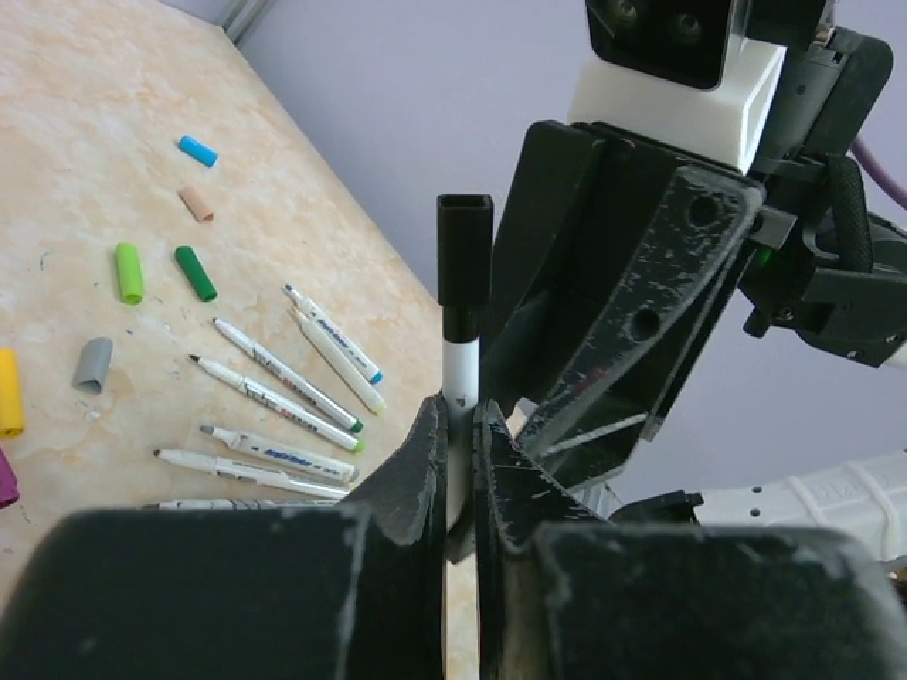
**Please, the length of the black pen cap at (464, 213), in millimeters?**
roughly 25 millimeters

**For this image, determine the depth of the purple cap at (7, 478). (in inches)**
roughly 8.7 inches

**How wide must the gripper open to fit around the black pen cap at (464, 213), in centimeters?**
roughly 1.1 centimeters

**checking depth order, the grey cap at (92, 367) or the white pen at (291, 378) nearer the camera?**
the grey cap

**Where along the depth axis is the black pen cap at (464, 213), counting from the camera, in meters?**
roughly 0.117 meters

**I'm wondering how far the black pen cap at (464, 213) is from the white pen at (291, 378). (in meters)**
roughly 0.304 meters

